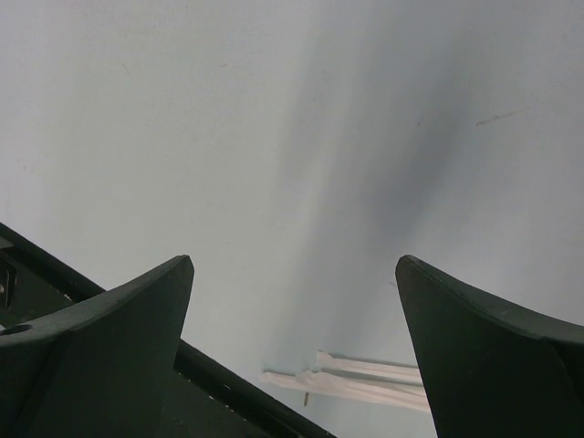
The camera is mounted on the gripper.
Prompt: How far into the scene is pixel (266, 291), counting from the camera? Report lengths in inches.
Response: 13.3 inches

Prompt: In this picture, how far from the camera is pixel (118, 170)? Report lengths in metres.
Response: 0.391 metres

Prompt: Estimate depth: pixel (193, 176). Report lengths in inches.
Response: 13.8 inches

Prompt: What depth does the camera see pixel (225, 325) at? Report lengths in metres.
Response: 0.364 metres

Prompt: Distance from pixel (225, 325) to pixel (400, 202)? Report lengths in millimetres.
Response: 214 millimetres

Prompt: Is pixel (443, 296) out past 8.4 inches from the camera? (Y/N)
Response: N

